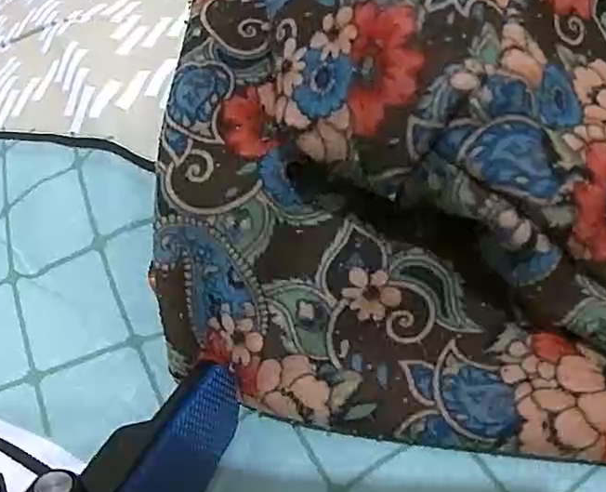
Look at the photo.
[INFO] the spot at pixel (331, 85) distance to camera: 0.102 metres.
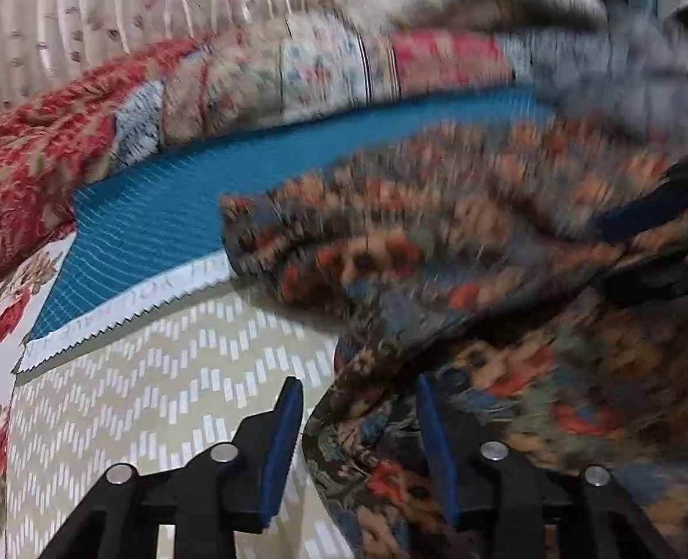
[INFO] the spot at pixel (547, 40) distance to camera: 0.578 metres.
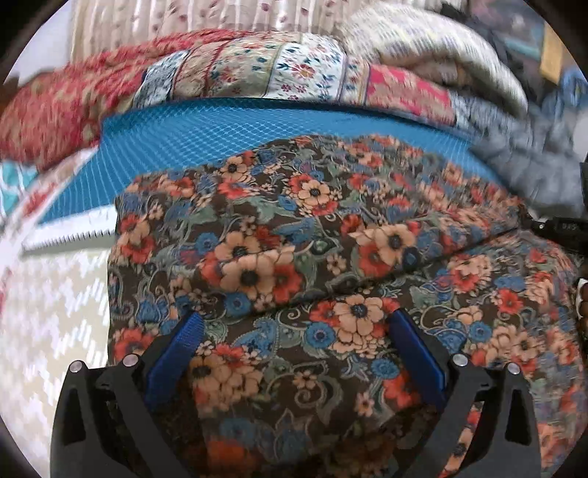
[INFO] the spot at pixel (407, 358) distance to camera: 0.085 metres.
